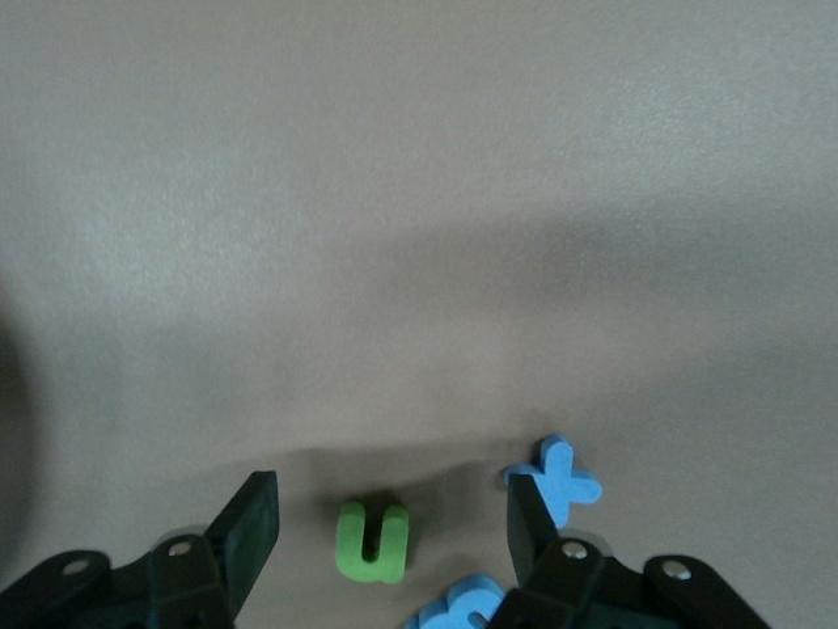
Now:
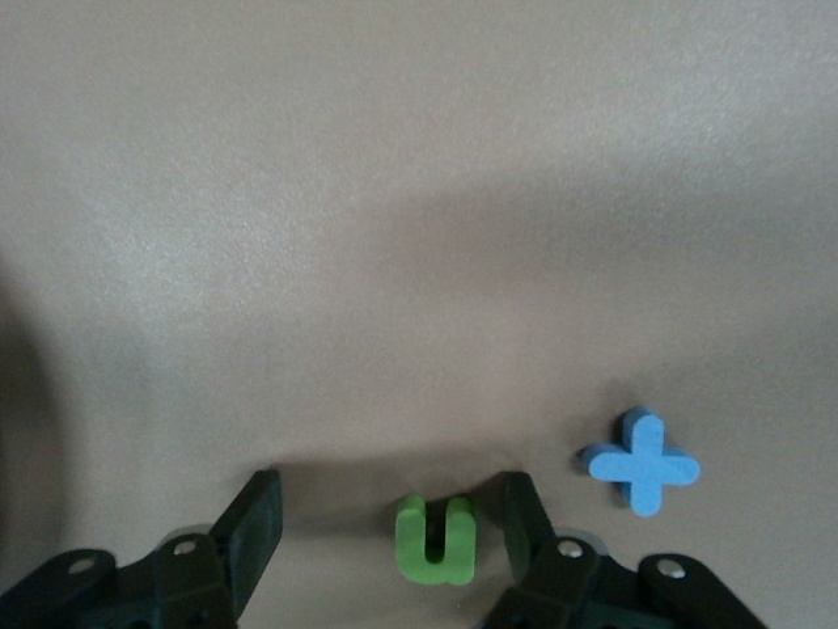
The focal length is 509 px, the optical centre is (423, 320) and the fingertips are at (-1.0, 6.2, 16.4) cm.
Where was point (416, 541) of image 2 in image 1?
[354, 543]
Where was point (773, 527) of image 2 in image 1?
[661, 543]
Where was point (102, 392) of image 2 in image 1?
[76, 394]
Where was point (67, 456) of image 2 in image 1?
[37, 452]
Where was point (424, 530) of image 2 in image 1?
[363, 532]
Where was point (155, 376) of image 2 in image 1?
[127, 383]
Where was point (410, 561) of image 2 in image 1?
[348, 560]
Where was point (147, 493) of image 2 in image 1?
[111, 489]
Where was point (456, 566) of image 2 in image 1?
[388, 566]
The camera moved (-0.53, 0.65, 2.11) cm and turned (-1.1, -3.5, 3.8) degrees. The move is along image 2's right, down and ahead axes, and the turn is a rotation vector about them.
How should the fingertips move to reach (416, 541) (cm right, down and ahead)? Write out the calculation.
Match in image 1: (354, 543)
Lens distortion: small
Corrected for the turn = (354, 543) rotated by (1.1, 3.5, -3.8) degrees = (400, 533)
Shift in x = 400 - 416 = -16 px
Pixels from centre = 400 - 423 = -23 px
Depth = (focal length * move right - pixels from centre * move ahead) / shift = (509 * (-0.53) - (-23) * 2.11) / (-16) = (-269.77 - (-48.53)) / (-16) = -221.24 / (-16) = 13.8 cm
Right of the camera = (x - centre x) * depth / focal length = (416 - 423) * 13.8 / 509 = -0.2 cm
Down from the camera = (y - centre y) * depth / focal length = (541 - 320) * 13.8 / 509 = 6.0 cm
From the fingertips = (right, down, depth) - fingertips = (-0.2, 6.0, 13.8) - (-1.0, 6.2, 16.4) = (0.8, -0.2, -2.6) cm
Between the fingers? maybe
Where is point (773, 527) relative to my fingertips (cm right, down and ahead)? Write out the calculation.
Match in image 1: (661, 543)
Lens distortion: small
Corrected for the turn = (661, 543) rotated by (1.1, 3.5, -3.8) degrees = (712, 521)
Shift in x = 712 - 773 = -61 px
Pixels from centre = 712 - 423 = 289 px
Depth = (focal length * move right - pixels from centre * move ahead) / shift = (509 * (-0.53) - 289 * 2.11) / (-61) = (-269.77 - 609.79) / (-61) = -879.56 / (-61) = 14.4 cm
Right of the camera = (x - centre x) * depth / focal length = (773 - 423) * 14.4 / 509 = 9.9 cm
Down from the camera = (y - centre y) * depth / focal length = (527 - 320) * 14.4 / 509 = 5.9 cm
From the fingertips = (right, down, depth) - fingertips = (9.9, 5.9, 14.4) - (-1.0, 6.2, 16.4) = (10.9, -0.3, -2.0) cm
Between the fingers? no
